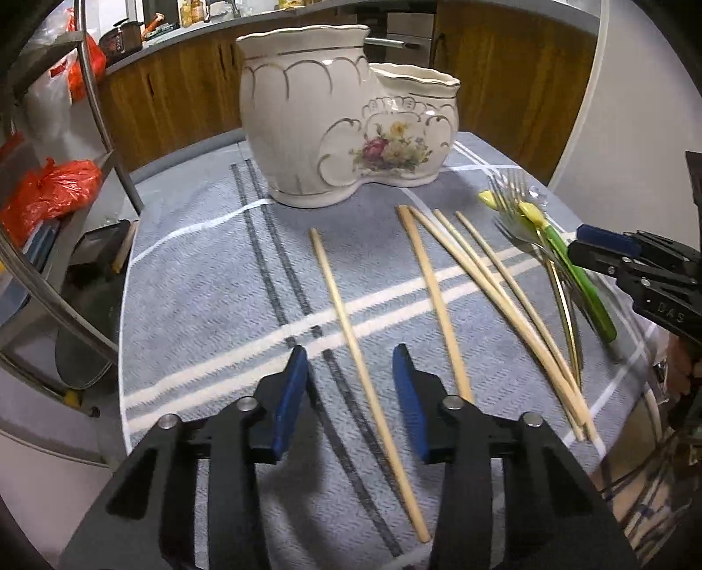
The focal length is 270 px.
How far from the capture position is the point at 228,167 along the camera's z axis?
235 millimetres

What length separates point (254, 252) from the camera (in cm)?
17.1

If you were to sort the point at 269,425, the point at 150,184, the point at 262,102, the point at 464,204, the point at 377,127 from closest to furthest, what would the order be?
the point at 269,425
the point at 262,102
the point at 377,127
the point at 464,204
the point at 150,184

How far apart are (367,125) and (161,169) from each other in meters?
1.662

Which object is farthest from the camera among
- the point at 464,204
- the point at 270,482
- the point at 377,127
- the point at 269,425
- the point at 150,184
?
the point at 150,184

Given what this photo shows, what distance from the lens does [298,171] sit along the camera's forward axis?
0.165 m

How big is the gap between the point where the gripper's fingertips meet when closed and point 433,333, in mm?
49

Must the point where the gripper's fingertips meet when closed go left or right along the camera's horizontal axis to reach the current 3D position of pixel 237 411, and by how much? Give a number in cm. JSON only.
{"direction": "left", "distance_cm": 3.4}

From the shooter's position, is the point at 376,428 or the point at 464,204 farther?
the point at 464,204

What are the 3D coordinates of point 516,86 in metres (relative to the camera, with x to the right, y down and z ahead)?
(0.313, -0.375, 0.320)

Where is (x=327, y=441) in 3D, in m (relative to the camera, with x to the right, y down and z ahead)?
(-0.009, 0.069, 0.107)

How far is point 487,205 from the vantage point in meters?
0.210

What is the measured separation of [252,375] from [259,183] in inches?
6.68

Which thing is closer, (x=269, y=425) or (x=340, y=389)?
(x=269, y=425)

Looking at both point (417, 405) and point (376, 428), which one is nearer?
point (417, 405)

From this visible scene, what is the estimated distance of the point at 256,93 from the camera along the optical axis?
0.401 feet

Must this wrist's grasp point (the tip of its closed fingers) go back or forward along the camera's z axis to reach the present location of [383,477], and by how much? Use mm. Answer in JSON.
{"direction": "back", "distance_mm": 33}

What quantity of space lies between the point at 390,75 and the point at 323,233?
0.125 m

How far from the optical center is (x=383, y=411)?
0.382 feet

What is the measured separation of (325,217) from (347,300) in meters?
0.073

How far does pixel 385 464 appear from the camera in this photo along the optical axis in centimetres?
10.1

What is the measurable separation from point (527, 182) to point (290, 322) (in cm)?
29.2

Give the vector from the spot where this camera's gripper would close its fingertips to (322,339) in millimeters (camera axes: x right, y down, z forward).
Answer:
(-13, -8, 7)

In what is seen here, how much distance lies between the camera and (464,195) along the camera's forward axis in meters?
0.217

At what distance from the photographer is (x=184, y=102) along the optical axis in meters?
0.996

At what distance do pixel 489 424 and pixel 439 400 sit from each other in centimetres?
2.0

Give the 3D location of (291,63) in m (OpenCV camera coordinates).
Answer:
(-0.031, -0.123, 0.107)
